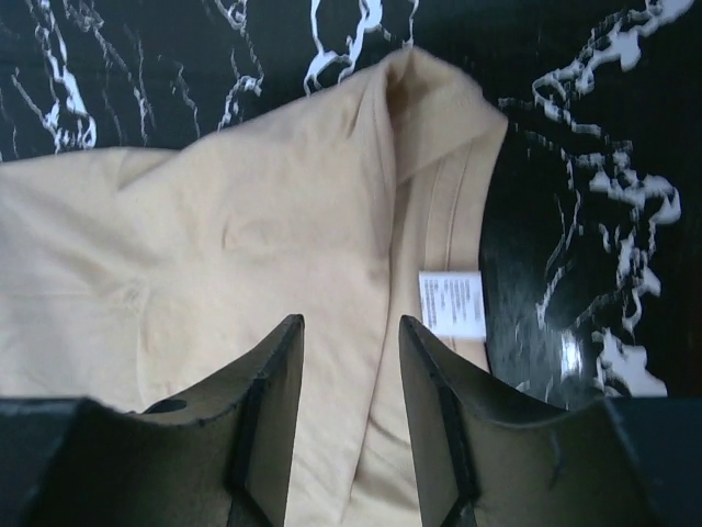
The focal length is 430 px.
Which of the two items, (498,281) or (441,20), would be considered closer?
(441,20)

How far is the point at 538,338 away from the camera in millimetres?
192

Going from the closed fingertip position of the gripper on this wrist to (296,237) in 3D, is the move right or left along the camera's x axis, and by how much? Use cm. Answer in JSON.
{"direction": "left", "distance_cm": 2.9}

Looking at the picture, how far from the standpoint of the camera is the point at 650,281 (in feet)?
0.542

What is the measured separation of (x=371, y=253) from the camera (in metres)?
0.208

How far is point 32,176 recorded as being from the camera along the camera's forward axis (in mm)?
328

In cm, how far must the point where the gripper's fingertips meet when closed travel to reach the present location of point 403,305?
6.7

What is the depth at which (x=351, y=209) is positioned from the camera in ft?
0.672

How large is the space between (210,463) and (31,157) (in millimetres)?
372

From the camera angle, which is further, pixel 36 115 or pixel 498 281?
pixel 36 115

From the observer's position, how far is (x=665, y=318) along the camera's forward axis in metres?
0.167

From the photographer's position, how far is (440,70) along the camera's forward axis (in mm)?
165

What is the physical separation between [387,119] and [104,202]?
23.1cm

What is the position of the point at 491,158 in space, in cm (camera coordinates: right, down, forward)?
(5.6, -4.5, 17.5)

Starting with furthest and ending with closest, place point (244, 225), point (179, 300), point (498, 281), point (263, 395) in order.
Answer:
point (179, 300), point (244, 225), point (498, 281), point (263, 395)

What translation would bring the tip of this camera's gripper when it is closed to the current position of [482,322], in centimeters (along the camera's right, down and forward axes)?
(5.8, 0.5, 4.2)

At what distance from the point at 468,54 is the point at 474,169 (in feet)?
0.148

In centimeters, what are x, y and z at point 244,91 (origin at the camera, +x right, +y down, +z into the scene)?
(-5.8, -9.2, 22.2)

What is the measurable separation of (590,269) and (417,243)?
7.3 centimetres

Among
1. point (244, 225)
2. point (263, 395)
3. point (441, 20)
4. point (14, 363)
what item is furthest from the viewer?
point (14, 363)

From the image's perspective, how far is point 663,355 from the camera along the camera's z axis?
0.561 feet

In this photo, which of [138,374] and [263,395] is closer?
[263,395]

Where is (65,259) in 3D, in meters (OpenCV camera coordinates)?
(-0.234, -0.007, 0.342)

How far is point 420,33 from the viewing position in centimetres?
17.5

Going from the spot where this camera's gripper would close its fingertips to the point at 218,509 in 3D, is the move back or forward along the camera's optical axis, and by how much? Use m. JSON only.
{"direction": "back", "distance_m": 0.084}

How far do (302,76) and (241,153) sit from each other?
0.051 meters

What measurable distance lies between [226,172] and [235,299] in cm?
7.8
